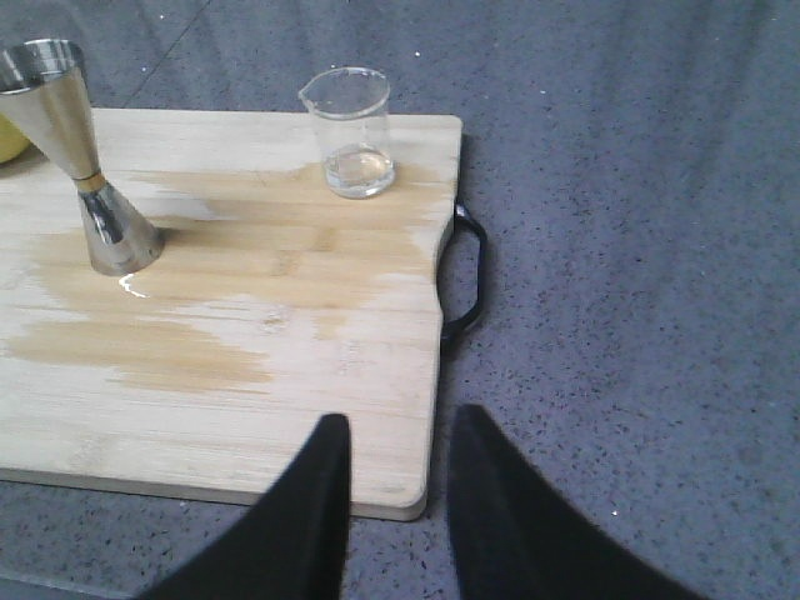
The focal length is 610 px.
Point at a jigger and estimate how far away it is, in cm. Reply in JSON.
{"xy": [43, 84], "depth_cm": 25.9}
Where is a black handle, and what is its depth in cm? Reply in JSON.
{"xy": [454, 328], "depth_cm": 30.7}
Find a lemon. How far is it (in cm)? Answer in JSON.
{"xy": [15, 144], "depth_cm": 40.6}
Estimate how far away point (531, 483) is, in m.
0.087
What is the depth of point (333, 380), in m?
0.286
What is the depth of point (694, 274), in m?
0.337
